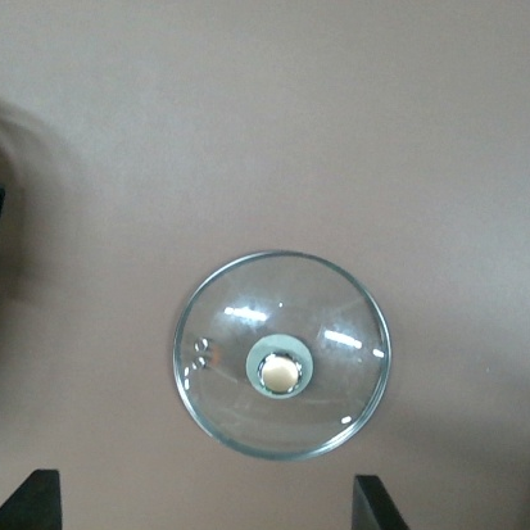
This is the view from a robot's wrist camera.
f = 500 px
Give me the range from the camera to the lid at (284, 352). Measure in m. About 0.517 m.
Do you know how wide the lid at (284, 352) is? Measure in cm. About 24.1 cm.
